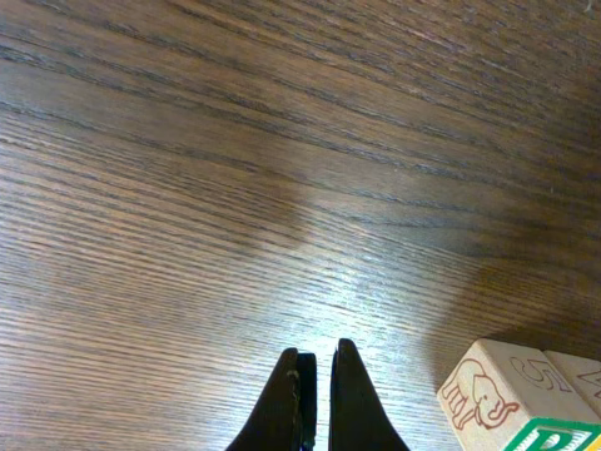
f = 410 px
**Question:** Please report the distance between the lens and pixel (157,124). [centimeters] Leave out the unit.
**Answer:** 8.9

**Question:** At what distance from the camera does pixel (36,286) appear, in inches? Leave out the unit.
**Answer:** 4.1

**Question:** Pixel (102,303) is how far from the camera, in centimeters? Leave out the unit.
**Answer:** 10.9

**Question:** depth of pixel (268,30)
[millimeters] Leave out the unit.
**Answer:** 84

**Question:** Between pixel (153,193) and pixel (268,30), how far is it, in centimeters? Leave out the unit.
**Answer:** 4.5

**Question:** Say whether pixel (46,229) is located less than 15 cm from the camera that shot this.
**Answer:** yes

